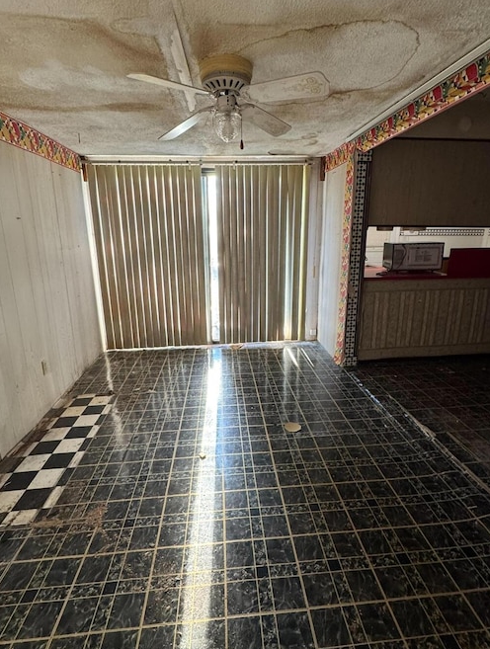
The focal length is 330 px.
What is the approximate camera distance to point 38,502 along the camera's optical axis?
1.96m

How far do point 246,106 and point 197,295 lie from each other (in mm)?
2632

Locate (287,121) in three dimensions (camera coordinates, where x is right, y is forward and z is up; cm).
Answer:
(34, 251, 159)

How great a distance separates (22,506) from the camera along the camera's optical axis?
1.93 m

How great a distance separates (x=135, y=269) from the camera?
406 centimetres

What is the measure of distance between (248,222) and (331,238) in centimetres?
102

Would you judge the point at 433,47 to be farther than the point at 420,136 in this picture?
No

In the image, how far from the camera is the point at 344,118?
8.18 feet

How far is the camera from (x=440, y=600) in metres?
1.40

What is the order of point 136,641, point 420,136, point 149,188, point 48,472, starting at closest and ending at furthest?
point 136,641 < point 48,472 < point 420,136 < point 149,188

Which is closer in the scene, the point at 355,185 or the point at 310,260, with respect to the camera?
the point at 355,185

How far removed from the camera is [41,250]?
2.86 metres

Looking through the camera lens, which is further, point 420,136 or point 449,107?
point 420,136

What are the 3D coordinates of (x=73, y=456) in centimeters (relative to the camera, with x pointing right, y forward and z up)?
(-120, 234, -92)

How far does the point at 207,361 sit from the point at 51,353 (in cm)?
161

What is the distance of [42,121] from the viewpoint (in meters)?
2.53

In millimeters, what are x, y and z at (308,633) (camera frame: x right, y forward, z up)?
(248, 1298, -1191)

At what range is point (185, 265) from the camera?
13.3 ft

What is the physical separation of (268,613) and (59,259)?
3188 mm

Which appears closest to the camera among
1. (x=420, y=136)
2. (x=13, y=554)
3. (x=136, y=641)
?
(x=136, y=641)

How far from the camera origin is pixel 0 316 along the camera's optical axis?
2287 mm

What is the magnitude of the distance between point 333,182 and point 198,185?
158cm

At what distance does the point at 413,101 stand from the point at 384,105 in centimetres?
19
